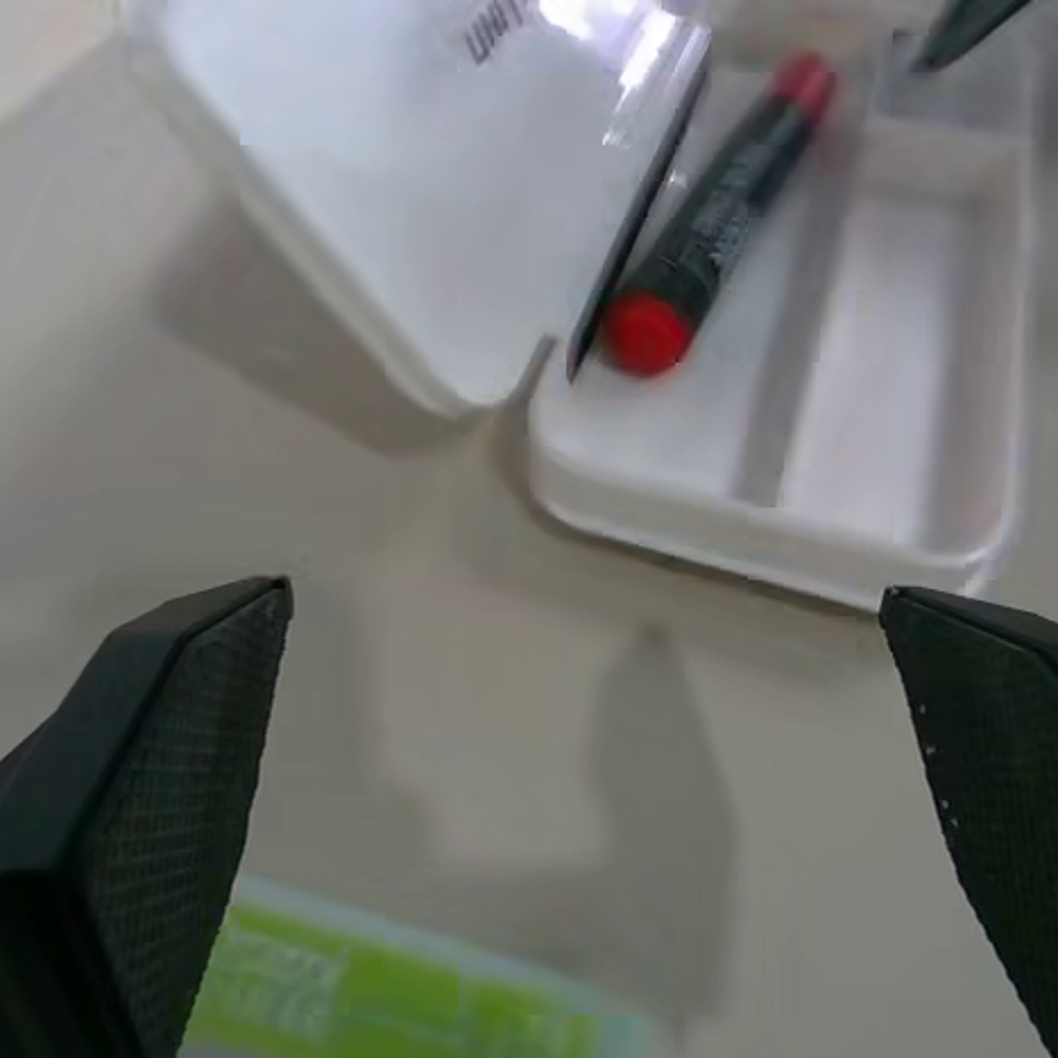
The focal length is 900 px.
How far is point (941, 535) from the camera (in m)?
0.165
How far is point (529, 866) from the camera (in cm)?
13.2
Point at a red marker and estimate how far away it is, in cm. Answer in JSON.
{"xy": [658, 311], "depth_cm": 18.5}
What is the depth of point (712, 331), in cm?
19.6
